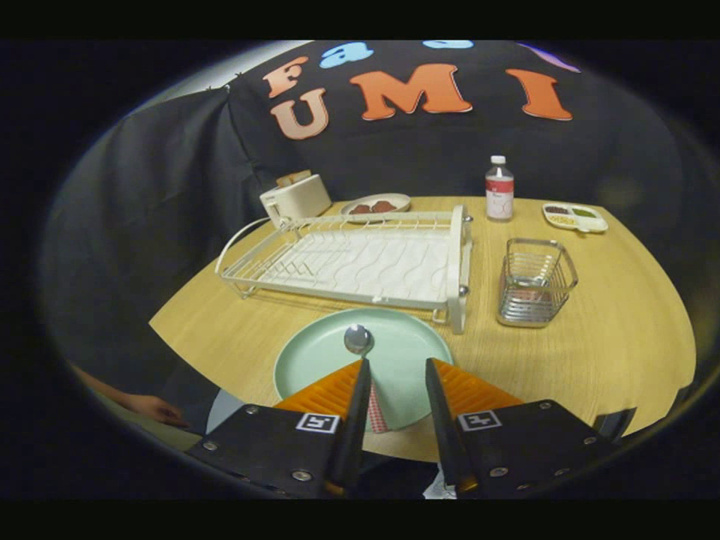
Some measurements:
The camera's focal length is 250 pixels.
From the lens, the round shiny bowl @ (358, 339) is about 26.6 cm away.
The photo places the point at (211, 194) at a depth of 92.8 cm.
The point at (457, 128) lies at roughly 52.8 cm from the camera.
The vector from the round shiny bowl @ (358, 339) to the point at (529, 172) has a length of 66.6 cm.
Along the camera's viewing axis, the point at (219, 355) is 35.5 cm out.
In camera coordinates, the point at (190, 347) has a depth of 39.2 cm.
